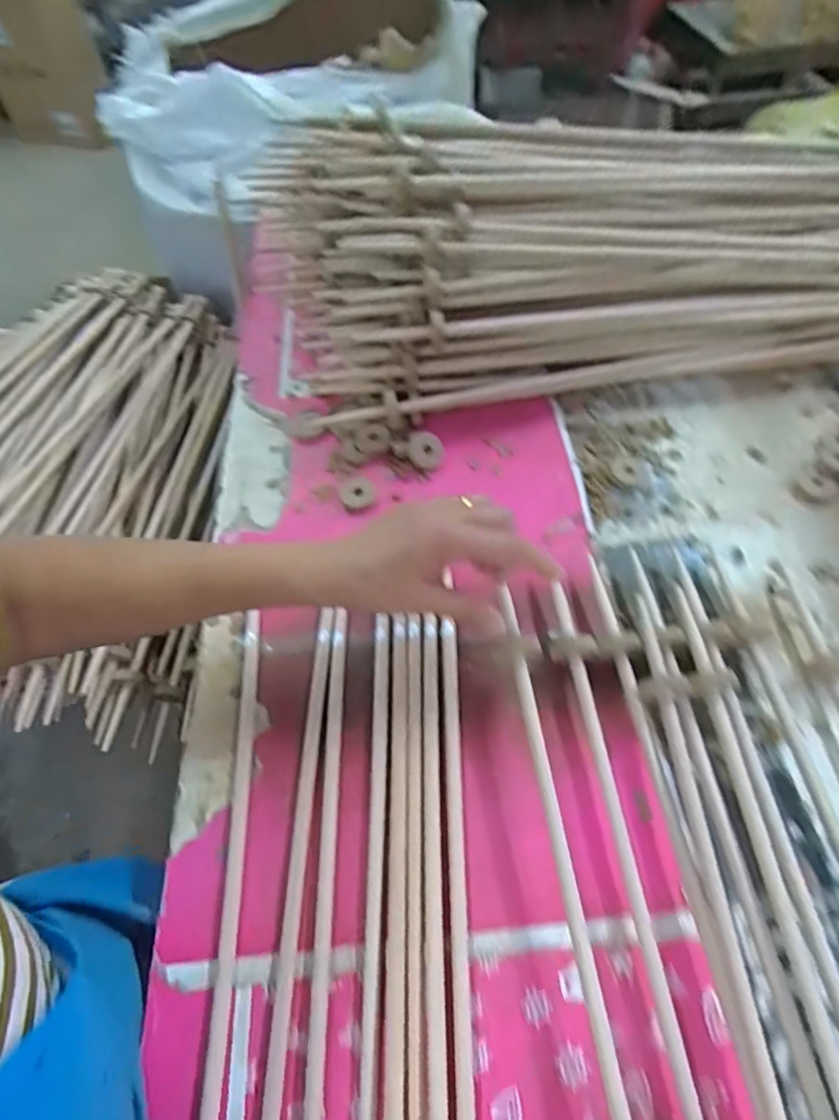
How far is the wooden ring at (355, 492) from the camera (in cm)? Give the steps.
Edges: (339, 494), (375, 494)
Physical size ≈ 3.6 cm
Size in the image = 375 - 339 = 36 px
Focal length ≈ 540 px
Depth = focal length × physical size / size in the image = 540 × 3.6 / 36 = 54.0 cm
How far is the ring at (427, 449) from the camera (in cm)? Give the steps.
Edges: (425, 430), (425, 472)
Physical size ≈ 4.2 cm
Size in the image = 472 - 430 = 42 px
Depth = focal length × physical size / size in the image = 540 × 4.2 / 42 = 54.0 cm
